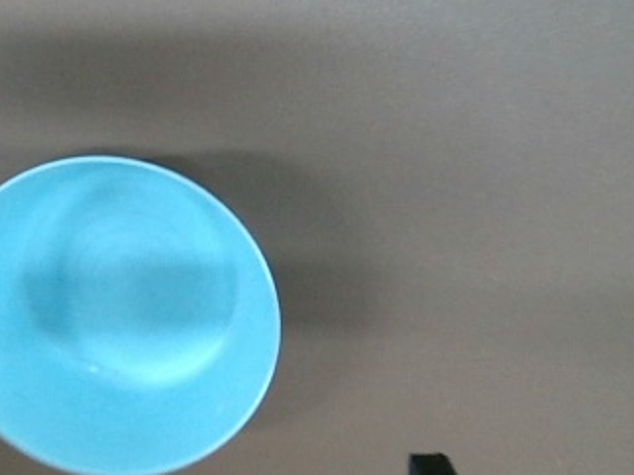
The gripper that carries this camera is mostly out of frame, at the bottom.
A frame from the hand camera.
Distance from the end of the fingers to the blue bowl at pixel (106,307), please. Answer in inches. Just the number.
6.3
